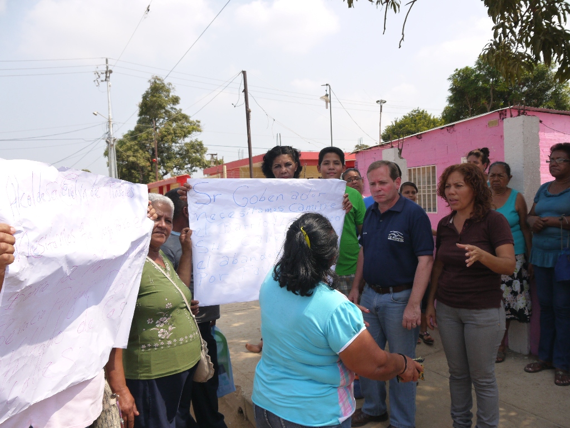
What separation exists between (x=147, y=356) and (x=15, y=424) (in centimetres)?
73

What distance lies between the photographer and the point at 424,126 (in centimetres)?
3572

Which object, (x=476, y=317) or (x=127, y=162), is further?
(x=127, y=162)

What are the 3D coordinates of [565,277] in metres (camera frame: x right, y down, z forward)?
(2.43, 0.55, 3.48)

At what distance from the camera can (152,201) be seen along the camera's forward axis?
2.45 m

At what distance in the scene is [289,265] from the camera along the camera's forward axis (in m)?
1.80

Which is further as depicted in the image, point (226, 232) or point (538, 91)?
point (538, 91)

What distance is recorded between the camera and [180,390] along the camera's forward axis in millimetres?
2322

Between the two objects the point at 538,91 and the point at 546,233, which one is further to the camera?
the point at 538,91

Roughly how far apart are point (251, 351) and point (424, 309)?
7.61ft

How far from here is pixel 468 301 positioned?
101 inches

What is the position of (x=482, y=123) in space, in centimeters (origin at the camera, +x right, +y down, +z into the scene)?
(484, -221, 986)

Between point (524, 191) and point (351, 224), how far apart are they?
86.5 inches

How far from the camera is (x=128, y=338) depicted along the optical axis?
7.07ft

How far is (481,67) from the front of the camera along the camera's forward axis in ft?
70.4

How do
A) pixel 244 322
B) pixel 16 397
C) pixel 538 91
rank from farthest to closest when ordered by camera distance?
pixel 538 91 > pixel 244 322 > pixel 16 397

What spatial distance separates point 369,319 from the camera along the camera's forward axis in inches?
121

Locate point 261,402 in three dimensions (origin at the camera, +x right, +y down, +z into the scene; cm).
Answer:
(-11, 87, 186)

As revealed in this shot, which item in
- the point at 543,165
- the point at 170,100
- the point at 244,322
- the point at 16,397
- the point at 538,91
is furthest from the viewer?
the point at 170,100

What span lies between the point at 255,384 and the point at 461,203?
1.76 meters

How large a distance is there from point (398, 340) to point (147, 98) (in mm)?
33222

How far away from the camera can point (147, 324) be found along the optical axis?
2170 millimetres

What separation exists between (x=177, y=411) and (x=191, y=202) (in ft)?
4.46
